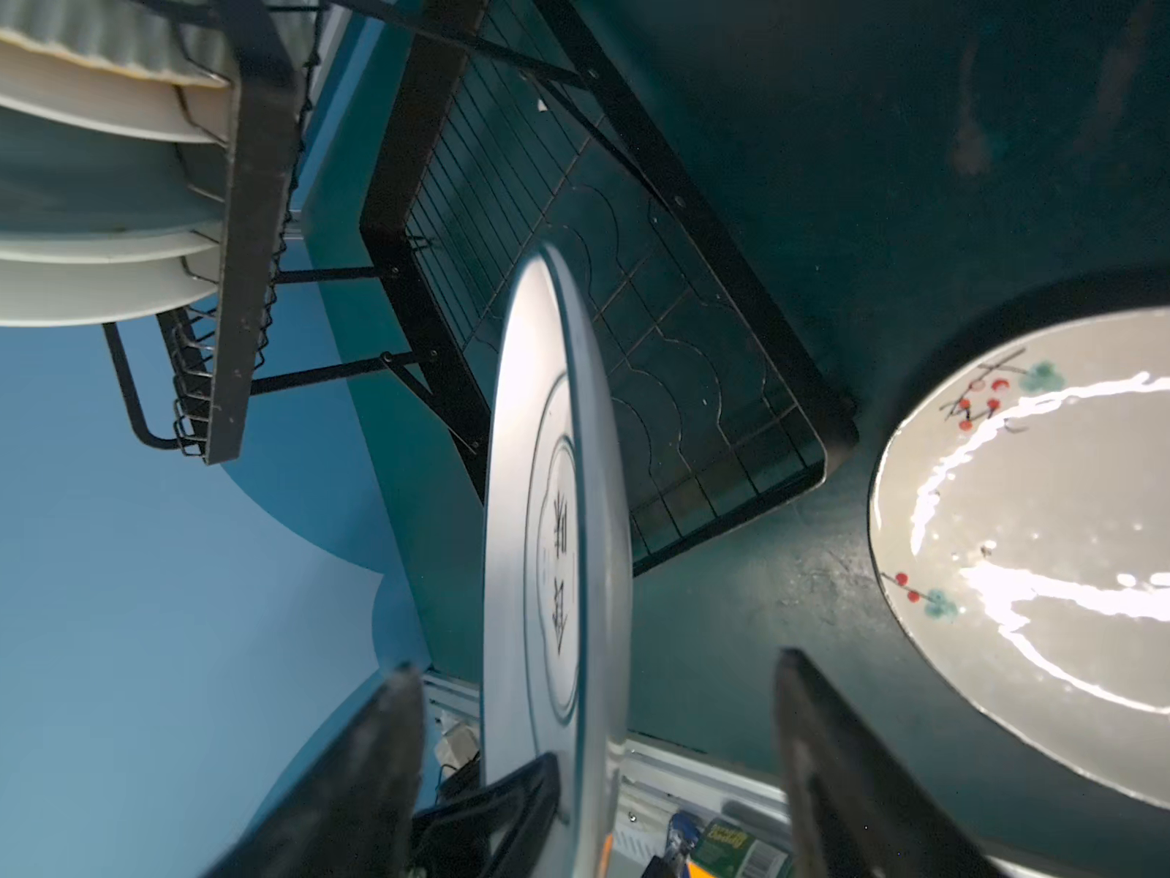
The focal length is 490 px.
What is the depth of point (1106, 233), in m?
0.20
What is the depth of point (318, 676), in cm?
72.6
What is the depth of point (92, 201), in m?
0.16
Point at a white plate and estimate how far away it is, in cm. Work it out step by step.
Location: (1076, 504)
Edge pixels: (1076, 320), (1076, 770)
Size in pixels = 770 − 320 = 450 px
Physical size ≈ 19.0 cm
Distance from the camera = focal length × physical size ÷ size in pixels = 490 × 19.0 ÷ 450 = 20.7 cm
